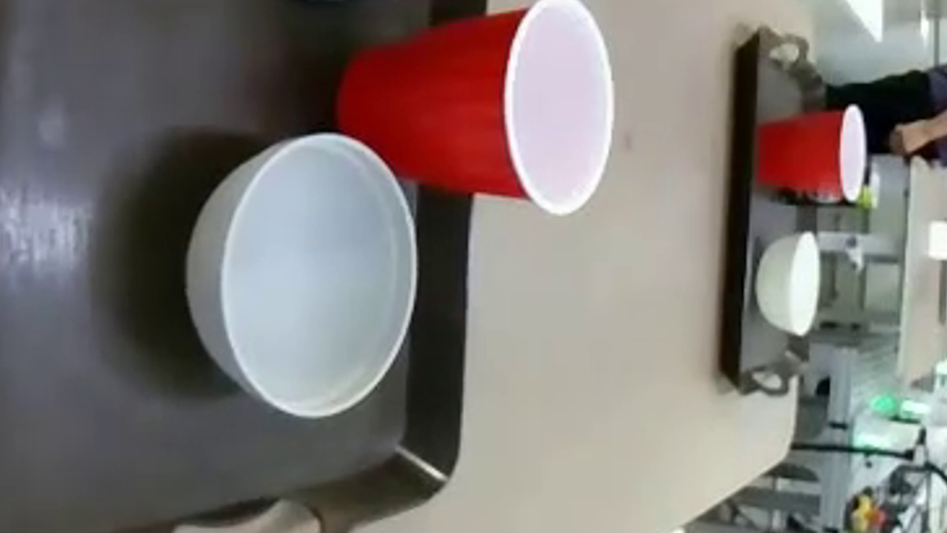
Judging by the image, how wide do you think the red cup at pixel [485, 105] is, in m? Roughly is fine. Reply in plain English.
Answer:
The red cup at pixel [485, 105] is approximately 0.08 m in width.
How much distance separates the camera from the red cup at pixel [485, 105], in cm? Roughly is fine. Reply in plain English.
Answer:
The red cup at pixel [485, 105] sits 38 cm from the camera.
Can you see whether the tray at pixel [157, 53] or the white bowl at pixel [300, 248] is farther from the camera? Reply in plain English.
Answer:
Given the tray at pixel [157, 53] and the white bowl at pixel [300, 248], the farther one from the lens is the white bowl.
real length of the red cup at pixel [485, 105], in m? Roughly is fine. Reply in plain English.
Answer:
The longest visible dimension of the red cup at pixel [485, 105] is 0.13 m.
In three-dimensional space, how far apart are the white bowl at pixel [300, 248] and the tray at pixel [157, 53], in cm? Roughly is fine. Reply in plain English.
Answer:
The distance of the white bowl at pixel [300, 248] from the tray at pixel [157, 53] is about 11 cm.
